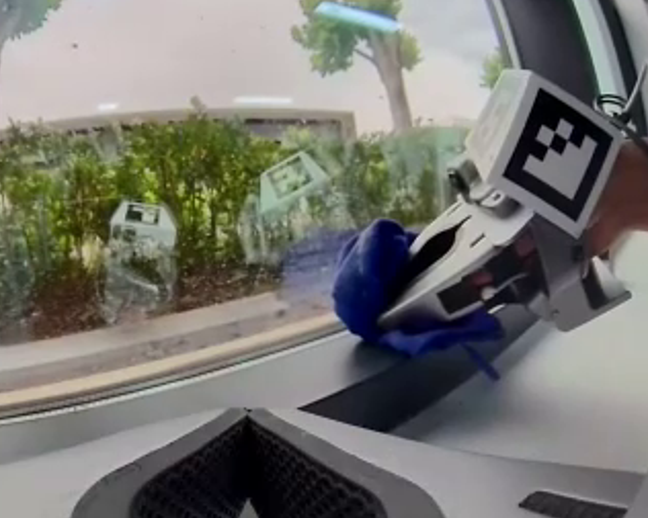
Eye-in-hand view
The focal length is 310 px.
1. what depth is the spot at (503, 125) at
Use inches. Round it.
6 in
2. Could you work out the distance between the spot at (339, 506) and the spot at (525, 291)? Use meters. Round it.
0.21 m
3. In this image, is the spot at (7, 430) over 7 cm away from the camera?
yes
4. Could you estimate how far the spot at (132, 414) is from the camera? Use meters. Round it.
0.17 m
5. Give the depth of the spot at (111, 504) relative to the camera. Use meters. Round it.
0.04 m
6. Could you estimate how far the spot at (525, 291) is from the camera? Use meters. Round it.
0.21 m
